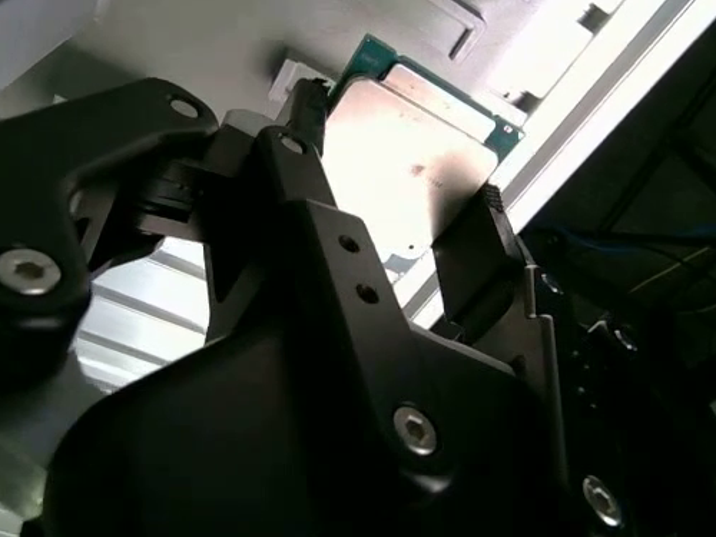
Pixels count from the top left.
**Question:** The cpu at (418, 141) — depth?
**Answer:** 0.140 meters

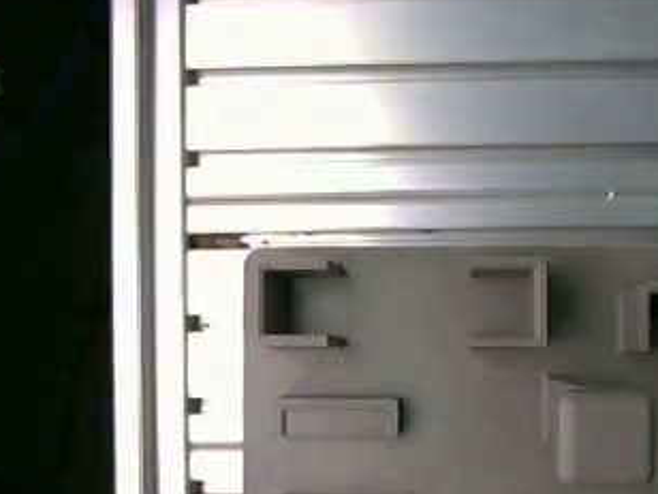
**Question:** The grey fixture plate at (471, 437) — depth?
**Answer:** 0.385 meters

